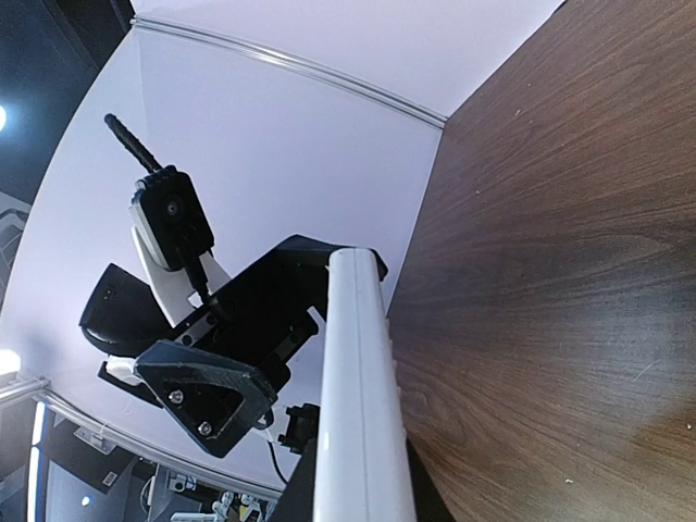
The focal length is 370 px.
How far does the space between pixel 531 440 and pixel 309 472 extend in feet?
0.86

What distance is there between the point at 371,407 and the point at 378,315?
34 millimetres

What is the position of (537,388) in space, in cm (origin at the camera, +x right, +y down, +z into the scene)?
(15.8, 11.1, 27.7)

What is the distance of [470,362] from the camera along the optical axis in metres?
0.40

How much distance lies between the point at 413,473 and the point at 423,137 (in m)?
0.94

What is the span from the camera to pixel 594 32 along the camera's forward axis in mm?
328

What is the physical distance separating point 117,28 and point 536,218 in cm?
341.7

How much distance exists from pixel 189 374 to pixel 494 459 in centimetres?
28.2

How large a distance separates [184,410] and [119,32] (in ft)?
11.31

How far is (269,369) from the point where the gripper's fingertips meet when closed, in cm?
12.6

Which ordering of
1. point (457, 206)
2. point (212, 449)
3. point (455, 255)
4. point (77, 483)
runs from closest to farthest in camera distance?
point (212, 449) → point (455, 255) → point (457, 206) → point (77, 483)

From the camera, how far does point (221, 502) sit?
1.08 m

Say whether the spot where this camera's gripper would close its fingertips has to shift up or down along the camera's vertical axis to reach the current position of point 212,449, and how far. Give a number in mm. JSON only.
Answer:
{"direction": "down", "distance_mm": 40}

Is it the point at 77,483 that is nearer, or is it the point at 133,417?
the point at 133,417

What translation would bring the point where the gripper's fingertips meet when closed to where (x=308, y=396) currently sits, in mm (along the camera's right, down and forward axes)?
(-102, 253, 692)

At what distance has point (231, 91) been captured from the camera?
2.743ft

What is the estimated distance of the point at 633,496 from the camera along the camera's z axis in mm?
144

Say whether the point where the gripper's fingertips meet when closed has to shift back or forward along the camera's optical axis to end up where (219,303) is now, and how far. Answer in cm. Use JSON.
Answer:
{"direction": "forward", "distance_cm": 10.3}

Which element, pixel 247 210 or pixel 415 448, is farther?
pixel 247 210

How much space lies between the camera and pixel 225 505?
42.45 inches

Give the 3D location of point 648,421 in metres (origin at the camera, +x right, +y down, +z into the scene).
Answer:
(0.181, 0.100, 0.160)

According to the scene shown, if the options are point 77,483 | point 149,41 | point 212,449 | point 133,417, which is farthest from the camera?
point 77,483

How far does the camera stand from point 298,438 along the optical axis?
0.53 m

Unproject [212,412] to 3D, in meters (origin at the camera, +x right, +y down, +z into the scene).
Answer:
(-0.068, 0.074, 0.159)

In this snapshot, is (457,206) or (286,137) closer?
(457,206)

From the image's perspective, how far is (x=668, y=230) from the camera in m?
0.19

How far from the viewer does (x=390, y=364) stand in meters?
0.08
